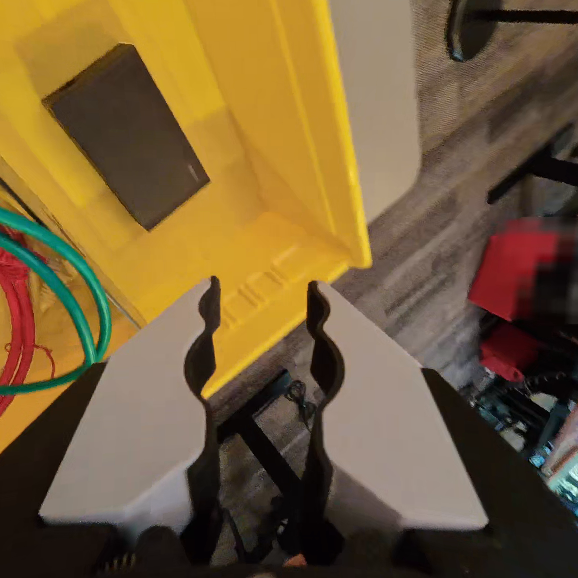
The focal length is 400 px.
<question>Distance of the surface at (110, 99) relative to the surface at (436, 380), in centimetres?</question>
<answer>20.7 centimetres</answer>
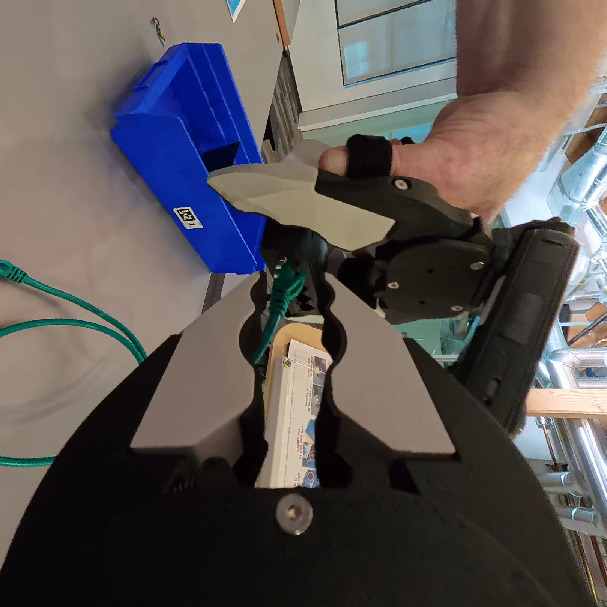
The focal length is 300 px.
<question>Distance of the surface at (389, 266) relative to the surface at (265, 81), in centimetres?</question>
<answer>128.9 centimetres</answer>
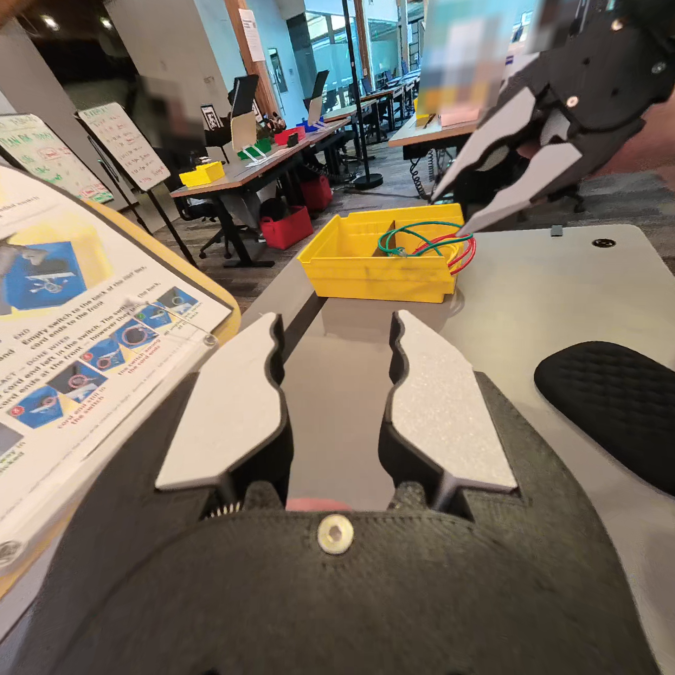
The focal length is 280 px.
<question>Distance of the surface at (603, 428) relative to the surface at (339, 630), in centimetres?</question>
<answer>37.9 centimetres</answer>
